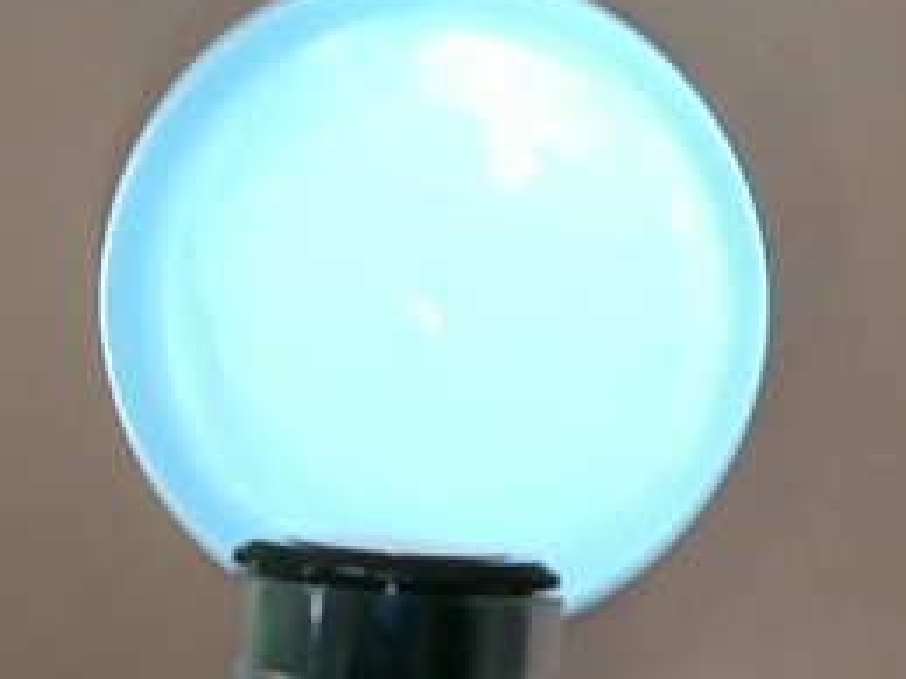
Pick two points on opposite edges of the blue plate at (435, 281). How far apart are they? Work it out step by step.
True size ≈ 18.3 cm
Opposite edges: (110, 231), (762, 317)
Apparent size = √((762 - 110)² + (317 - 231)²) = 658 px
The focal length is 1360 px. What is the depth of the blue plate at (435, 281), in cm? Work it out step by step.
Distance = focal length · true size / apparent size = 1360 · 18.3 / 658 = 37.8 cm
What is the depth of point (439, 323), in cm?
38.9
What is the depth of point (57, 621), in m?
0.404
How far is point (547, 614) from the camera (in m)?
0.134
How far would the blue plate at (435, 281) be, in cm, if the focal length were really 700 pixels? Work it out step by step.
Distance = focal length · true size / apparent size = 700 · 18.3 / 658 = 19.5 cm
